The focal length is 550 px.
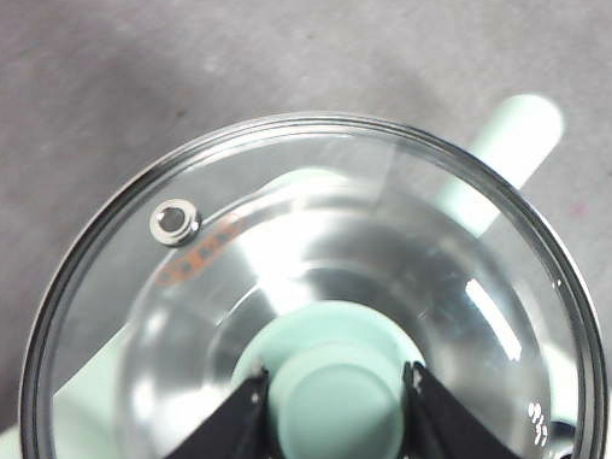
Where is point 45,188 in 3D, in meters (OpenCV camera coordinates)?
(-0.162, -0.025, 0.354)

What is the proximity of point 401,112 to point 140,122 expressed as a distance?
0.570ft

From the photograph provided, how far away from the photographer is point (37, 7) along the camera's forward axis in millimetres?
383

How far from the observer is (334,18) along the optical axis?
1.284ft

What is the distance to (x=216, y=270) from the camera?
0.177 m

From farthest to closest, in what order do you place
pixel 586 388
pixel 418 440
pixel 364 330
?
pixel 586 388, pixel 364 330, pixel 418 440

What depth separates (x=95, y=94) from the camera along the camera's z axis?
37.0cm

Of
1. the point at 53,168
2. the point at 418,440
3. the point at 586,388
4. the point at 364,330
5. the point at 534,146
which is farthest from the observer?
the point at 53,168

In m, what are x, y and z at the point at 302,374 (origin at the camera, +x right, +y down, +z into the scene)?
(-0.001, 0.028, 0.106)

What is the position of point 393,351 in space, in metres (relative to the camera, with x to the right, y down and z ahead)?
(0.019, 0.027, 0.118)

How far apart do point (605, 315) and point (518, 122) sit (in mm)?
177

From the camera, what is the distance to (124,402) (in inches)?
6.66

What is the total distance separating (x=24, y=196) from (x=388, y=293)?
26.9cm

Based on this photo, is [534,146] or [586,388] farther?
[534,146]

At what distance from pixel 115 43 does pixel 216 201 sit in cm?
25.1

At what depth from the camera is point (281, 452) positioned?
104 millimetres

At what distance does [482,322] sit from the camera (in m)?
0.176

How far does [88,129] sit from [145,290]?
226 millimetres

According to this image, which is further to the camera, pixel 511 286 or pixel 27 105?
pixel 27 105

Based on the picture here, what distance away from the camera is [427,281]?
179mm

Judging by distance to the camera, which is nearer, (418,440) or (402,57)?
(418,440)

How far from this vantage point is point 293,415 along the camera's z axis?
104 mm

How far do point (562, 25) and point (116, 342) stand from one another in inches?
15.01
